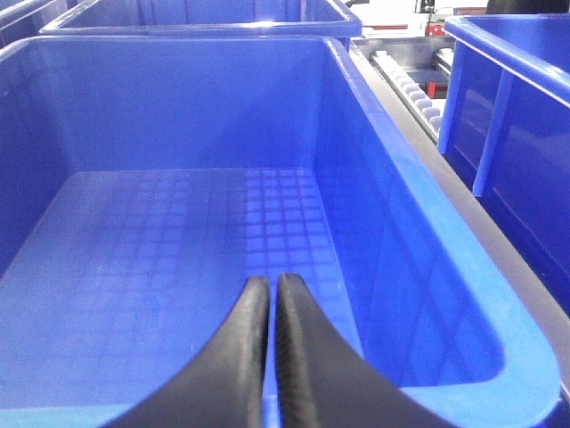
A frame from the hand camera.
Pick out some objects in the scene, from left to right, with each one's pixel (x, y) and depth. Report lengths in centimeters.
1. blue plastic bin: [145, 178], 52.4 cm
2. blue plastic bin: [505, 132], 42.9 cm

